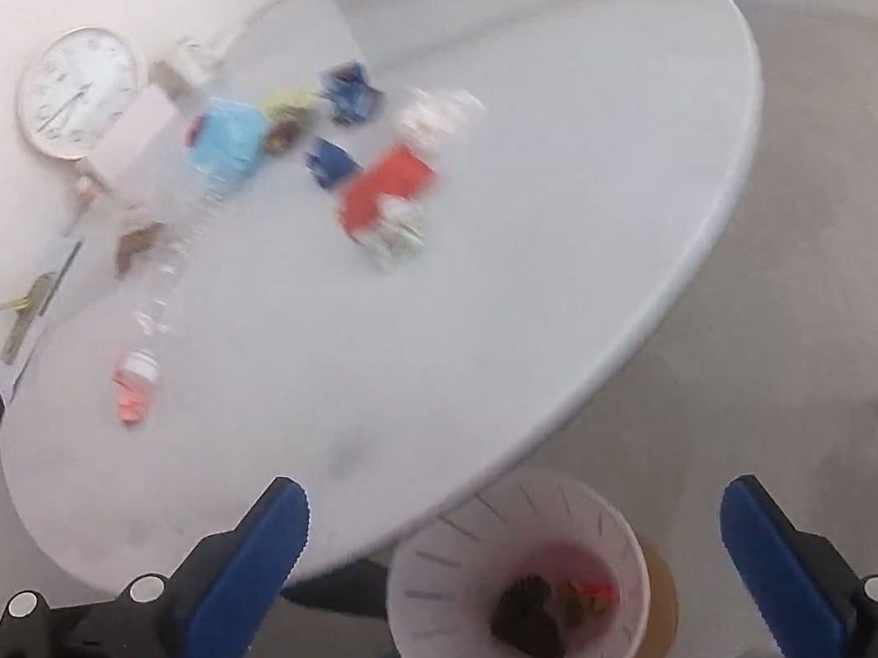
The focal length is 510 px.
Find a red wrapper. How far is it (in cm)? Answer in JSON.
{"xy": [387, 184], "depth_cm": 36.7}
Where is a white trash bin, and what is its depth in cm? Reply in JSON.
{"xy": [432, 591], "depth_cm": 49.8}
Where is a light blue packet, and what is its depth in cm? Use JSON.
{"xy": [229, 138], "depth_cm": 45.5}
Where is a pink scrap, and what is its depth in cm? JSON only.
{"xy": [134, 404], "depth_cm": 34.4}
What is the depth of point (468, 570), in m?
0.552
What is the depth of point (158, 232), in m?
0.486
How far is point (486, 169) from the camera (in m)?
0.372
